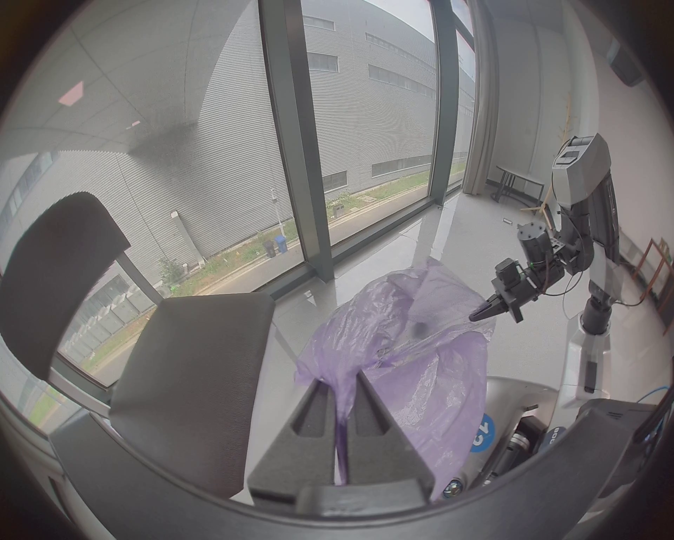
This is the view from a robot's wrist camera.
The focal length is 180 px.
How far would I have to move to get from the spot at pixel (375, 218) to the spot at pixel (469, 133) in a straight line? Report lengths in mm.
I'd say 1945 millimetres.
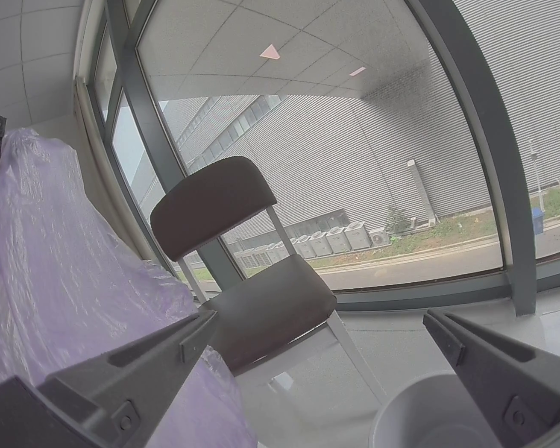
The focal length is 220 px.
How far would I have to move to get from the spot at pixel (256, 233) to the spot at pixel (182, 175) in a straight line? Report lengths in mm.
I'd say 611 millimetres.
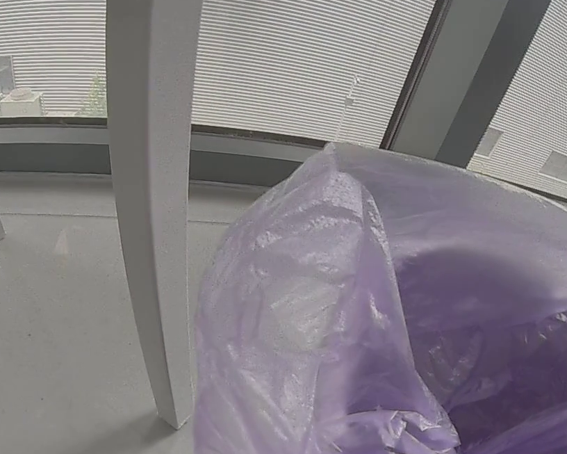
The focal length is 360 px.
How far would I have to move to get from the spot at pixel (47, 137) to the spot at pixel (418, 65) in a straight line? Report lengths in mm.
I'd say 623 millimetres.
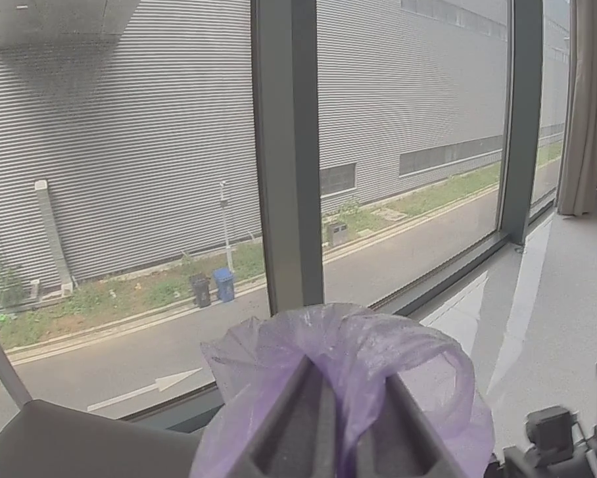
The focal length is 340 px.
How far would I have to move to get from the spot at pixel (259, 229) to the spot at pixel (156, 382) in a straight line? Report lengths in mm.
I'd say 509 millimetres.
